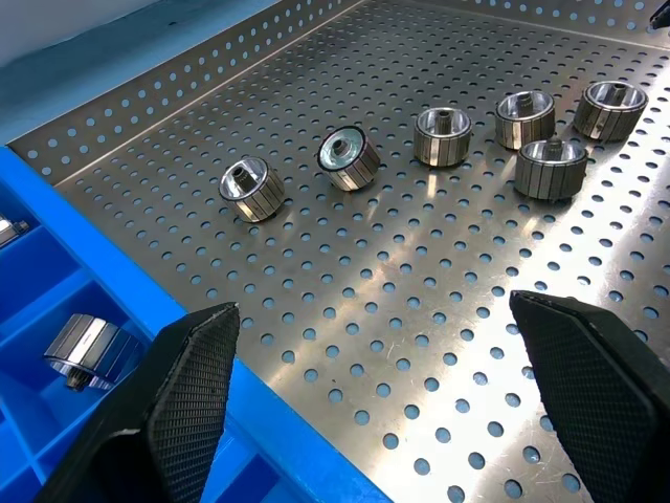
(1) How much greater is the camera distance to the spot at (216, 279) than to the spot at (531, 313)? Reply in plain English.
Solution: From the camera, the spot at (216, 279) is more distant than the spot at (531, 313) by 173 mm.
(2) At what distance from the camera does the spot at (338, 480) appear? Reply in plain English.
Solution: The distance from the camera to the spot at (338, 480) is 109 mm.
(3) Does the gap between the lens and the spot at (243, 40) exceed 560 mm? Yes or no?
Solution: No
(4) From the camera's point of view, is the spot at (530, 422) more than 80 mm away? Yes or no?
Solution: Yes
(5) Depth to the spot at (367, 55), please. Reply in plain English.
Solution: The photo places the spot at (367, 55) at a depth of 427 mm.
